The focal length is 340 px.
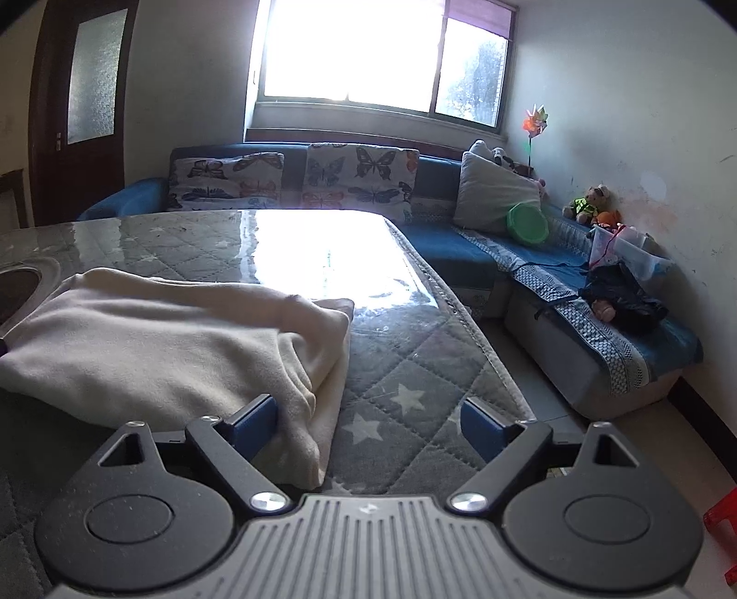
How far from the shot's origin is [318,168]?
164.7cm

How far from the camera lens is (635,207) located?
138.6 cm

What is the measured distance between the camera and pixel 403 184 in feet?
5.726

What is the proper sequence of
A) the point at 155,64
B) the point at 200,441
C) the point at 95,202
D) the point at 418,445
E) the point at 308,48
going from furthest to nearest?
the point at 308,48 → the point at 95,202 → the point at 155,64 → the point at 418,445 → the point at 200,441

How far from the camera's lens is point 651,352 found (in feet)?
3.031

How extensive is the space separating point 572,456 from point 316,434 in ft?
0.405

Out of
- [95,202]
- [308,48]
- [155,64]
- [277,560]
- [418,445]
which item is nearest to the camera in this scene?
[277,560]

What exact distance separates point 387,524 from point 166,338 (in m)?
0.189

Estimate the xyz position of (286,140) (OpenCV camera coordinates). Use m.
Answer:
(-0.530, -1.168, 1.959)

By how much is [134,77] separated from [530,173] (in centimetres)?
280.5

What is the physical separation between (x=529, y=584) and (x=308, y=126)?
8.664 ft

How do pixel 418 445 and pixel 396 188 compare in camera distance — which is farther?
pixel 396 188

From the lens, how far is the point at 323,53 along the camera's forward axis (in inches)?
79.19

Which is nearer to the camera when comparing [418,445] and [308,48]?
[418,445]

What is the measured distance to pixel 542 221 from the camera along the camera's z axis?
1726 mm

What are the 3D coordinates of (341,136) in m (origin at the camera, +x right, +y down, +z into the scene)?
(-0.178, -1.235, 2.064)

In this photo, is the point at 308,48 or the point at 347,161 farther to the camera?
the point at 308,48

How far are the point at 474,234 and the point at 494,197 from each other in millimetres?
284

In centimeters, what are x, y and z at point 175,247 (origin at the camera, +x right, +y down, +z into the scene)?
(-24.7, -9.4, 38.4)

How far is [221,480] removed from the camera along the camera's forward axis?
0.206 feet

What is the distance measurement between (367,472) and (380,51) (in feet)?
9.556

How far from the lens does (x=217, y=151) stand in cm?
156.2

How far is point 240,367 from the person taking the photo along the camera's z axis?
0.172m
